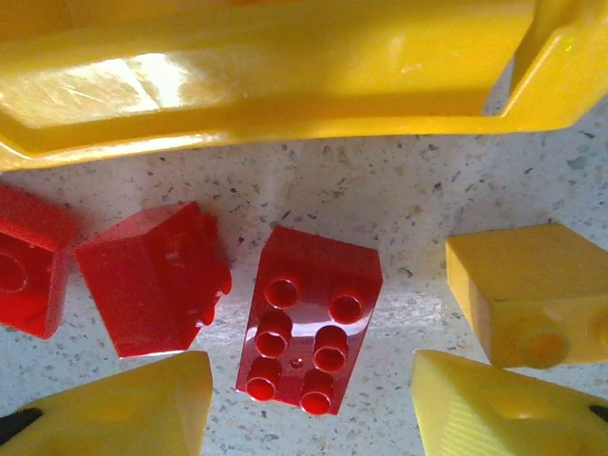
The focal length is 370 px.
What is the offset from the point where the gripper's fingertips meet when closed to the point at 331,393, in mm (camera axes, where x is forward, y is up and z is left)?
(12, -11, -6)

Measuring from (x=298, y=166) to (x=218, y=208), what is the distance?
0.03m

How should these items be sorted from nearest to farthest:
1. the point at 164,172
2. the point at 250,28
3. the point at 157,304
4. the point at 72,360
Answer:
1. the point at 250,28
2. the point at 157,304
3. the point at 164,172
4. the point at 72,360

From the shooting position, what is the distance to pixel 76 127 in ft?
0.23

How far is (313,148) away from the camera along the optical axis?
0.335ft

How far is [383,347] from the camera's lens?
12.2cm

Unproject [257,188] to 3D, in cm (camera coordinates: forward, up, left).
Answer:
(10.8, 1.3, 1.4)

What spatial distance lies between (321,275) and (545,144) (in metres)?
0.07

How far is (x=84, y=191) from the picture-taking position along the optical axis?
0.11 m

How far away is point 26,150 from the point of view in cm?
7.1

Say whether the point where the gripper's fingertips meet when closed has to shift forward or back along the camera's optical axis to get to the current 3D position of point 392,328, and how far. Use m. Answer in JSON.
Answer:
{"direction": "forward", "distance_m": 0.027}

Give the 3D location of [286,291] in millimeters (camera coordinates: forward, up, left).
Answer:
(96, -15, 5)

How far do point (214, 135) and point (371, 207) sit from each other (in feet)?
0.17

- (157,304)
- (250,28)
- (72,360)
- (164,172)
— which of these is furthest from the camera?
(72,360)

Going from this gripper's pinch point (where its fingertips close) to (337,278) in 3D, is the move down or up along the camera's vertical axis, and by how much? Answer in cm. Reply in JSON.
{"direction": "up", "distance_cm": 2.3}

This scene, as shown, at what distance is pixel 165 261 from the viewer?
0.292 feet

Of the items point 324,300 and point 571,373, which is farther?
point 571,373

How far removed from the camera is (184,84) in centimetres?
6.2

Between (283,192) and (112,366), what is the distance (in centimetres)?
9.6

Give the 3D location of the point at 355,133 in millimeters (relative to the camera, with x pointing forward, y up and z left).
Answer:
(69, 18, -9)

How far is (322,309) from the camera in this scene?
9.8 cm

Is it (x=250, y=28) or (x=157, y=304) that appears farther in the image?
(x=157, y=304)

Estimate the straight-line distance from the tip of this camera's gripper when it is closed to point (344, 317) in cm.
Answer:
1.5

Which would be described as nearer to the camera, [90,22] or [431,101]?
[431,101]

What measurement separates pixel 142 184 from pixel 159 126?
49 mm

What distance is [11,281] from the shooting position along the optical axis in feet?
0.34
